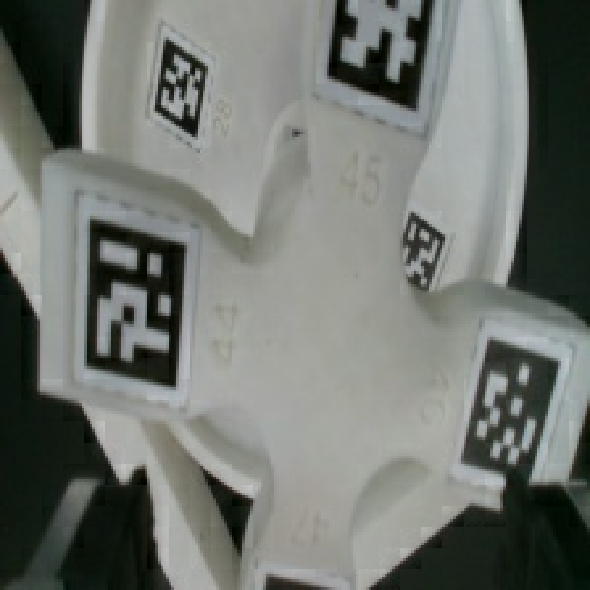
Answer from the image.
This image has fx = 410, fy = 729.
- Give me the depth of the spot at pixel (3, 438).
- Approx. 23.4 cm
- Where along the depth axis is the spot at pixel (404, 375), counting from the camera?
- Approx. 9.8 cm
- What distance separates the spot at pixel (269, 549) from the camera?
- Approx. 10.4 cm
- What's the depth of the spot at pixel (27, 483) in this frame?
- Approx. 24.0 cm
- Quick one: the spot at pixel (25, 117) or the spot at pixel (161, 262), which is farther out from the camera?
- The spot at pixel (25, 117)
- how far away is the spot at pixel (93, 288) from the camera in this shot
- Approx. 8.9 cm
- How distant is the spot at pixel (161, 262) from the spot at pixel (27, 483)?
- Approx. 20.8 cm
